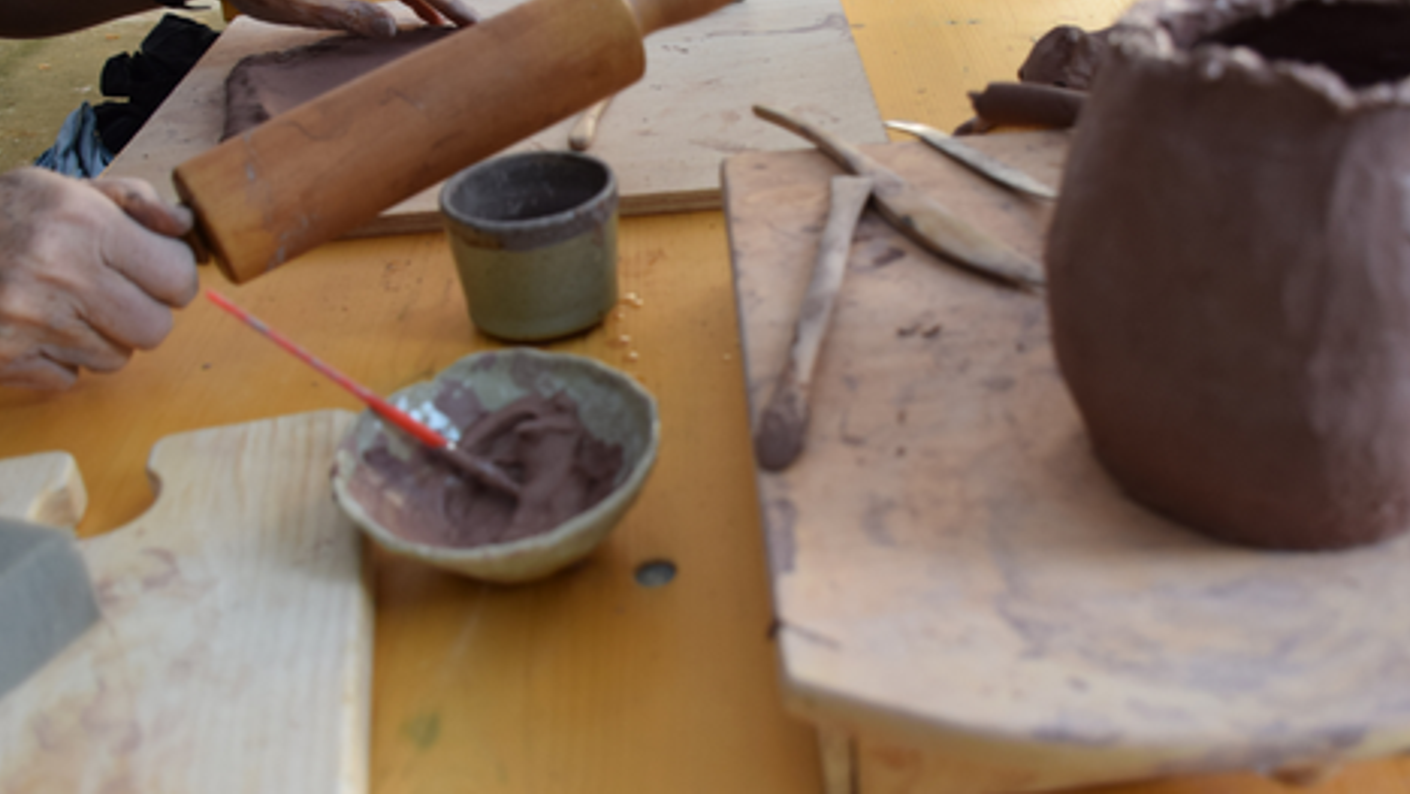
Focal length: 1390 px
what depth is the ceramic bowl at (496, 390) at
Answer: 593 millimeters
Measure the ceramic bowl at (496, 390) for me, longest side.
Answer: 135 millimeters
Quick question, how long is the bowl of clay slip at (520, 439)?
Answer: 132 millimeters
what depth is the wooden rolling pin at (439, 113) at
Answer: 638 millimeters
